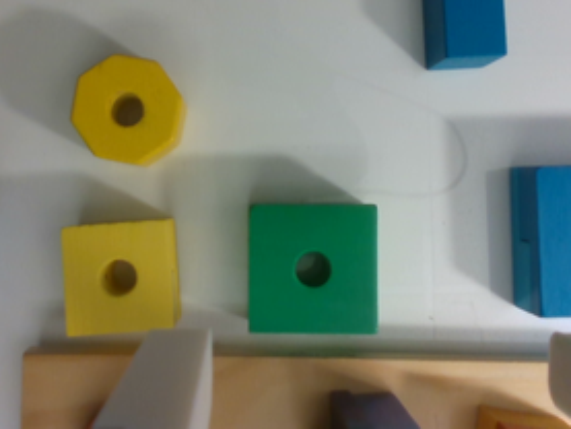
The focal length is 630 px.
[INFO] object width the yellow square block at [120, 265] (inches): 2
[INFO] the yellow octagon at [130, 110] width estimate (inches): 2
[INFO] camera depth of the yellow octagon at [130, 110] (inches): 13
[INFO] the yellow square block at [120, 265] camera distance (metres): 0.32
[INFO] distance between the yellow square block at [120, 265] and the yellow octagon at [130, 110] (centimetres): 8
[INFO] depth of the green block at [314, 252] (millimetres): 56
